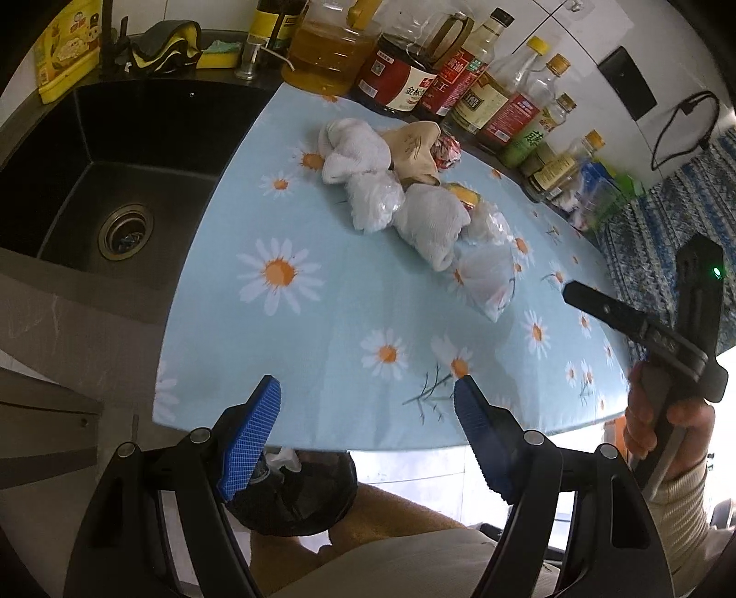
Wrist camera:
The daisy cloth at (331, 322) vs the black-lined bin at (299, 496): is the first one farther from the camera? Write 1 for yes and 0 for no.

0

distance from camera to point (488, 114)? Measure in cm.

The depth is 34 cm.

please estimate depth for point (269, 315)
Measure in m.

0.19 m from the camera.

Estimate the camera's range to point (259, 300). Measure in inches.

The camera is 8 in from point (259, 300).

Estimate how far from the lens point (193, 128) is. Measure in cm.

About 31 cm.

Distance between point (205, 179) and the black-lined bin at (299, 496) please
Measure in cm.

Looks like 66 cm.

